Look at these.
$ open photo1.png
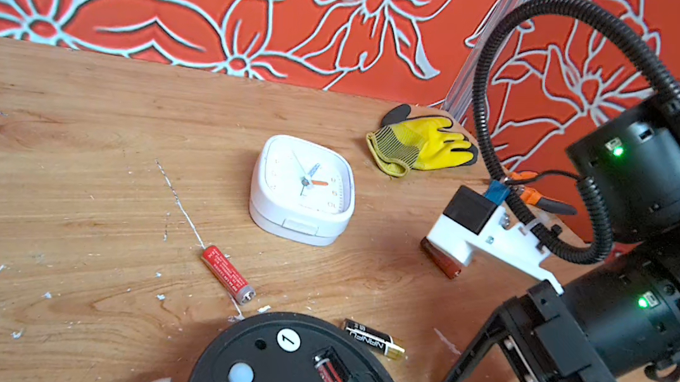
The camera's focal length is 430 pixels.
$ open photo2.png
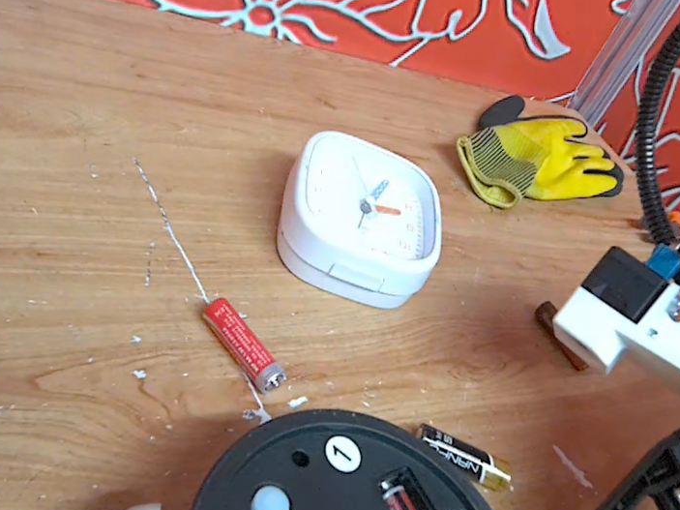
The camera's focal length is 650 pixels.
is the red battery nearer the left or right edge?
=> left
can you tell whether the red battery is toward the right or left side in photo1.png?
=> left
